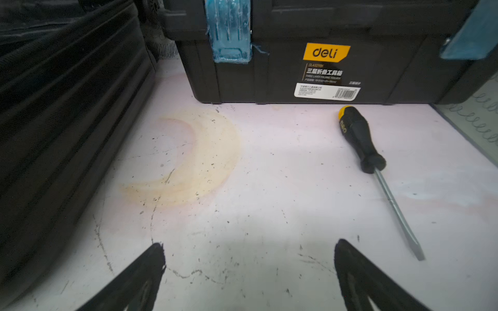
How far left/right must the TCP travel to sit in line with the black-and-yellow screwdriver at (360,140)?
Best guess: 124 millimetres to the right.
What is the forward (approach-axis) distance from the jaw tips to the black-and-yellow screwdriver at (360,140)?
About 116 millimetres, forward only.
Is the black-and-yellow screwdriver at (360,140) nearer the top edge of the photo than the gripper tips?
Yes.
